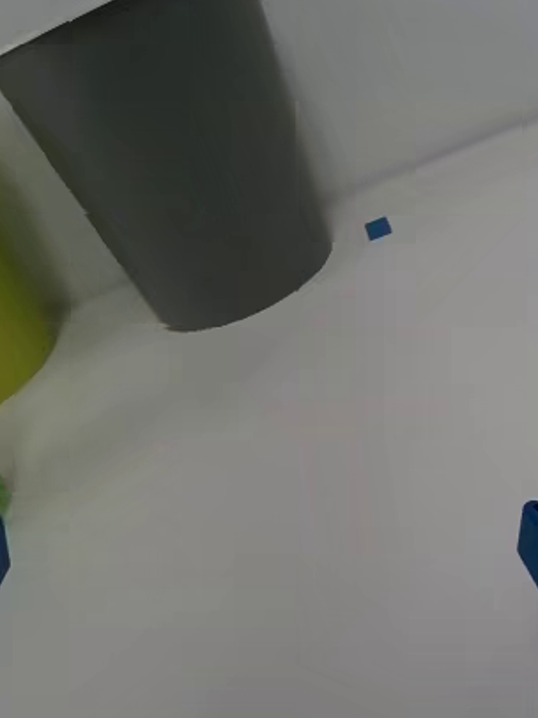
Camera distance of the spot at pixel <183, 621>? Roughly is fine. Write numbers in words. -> Thirty centimetres.
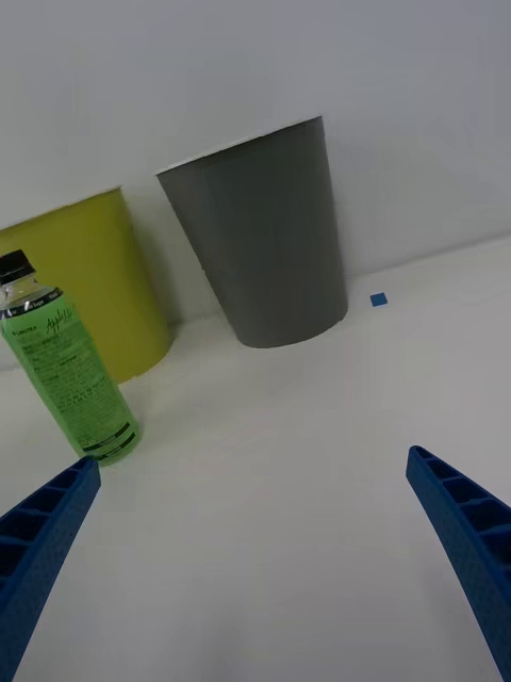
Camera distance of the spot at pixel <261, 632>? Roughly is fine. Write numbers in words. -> Twenty-two centimetres.
